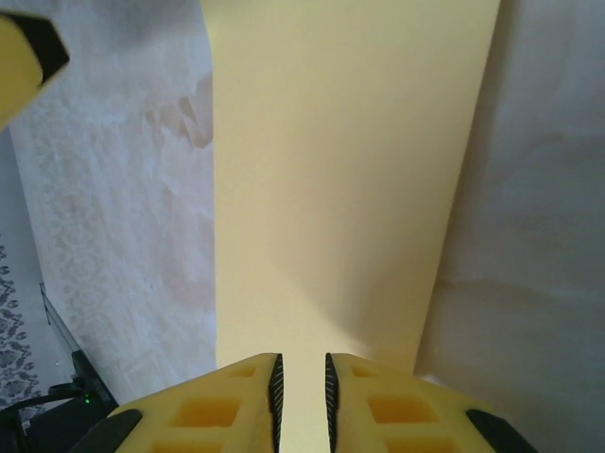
If you measured from the camera, how much farther would point (231, 290) be than the sheet at (340, 189)? (in cm)
5.5 centimetres farther.
What's the depth of point (583, 243) in this frame? (in cm)
Roughly 6.5 centimetres from the viewpoint.
What distance is point (261, 181) from the camera at? (in cm)
Depth: 12.7 centimetres.
depth from camera for point (170, 349)
(in cm)
It's about 22.7 centimetres away.
dist point (261, 181) to the sheet at (340, 189)? (in cm)
Straight line: 3.5 centimetres.
How far is point (91, 305) from me, looking through this camera? (in cm)
Looks like 36.5 centimetres.
Please report the distance between the lens and point (399, 276). (in cm)
I'd say 9.4 centimetres.
